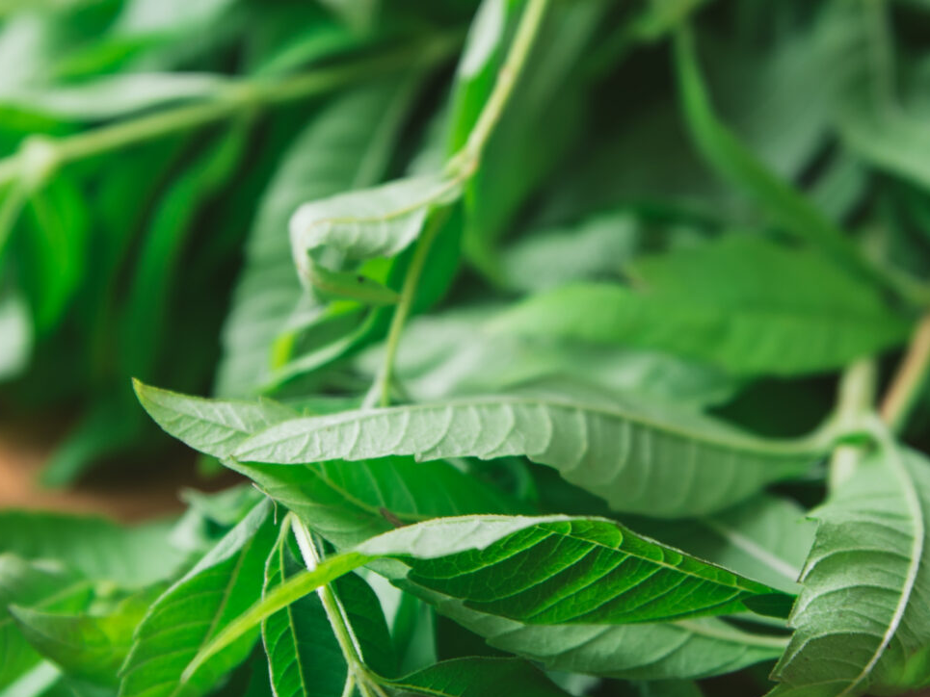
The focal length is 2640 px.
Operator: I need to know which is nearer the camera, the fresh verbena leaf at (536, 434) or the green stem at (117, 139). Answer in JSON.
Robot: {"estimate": "fresh verbena leaf"}
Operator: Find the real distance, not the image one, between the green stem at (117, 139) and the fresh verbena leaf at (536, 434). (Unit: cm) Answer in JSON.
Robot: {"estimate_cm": 8.0}
